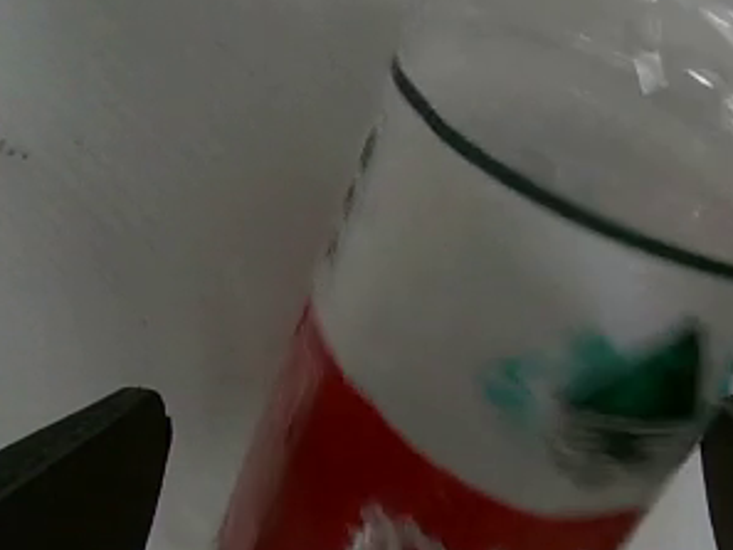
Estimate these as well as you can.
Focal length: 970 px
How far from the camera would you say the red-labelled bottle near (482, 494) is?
It's 12.3 centimetres away.
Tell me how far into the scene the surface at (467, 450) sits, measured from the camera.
12.1 centimetres from the camera.
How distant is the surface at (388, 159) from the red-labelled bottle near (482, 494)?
~4.5 centimetres
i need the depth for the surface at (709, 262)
Looks like 10.8 centimetres.
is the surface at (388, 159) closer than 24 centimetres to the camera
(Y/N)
Y
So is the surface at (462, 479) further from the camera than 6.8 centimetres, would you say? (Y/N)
Y
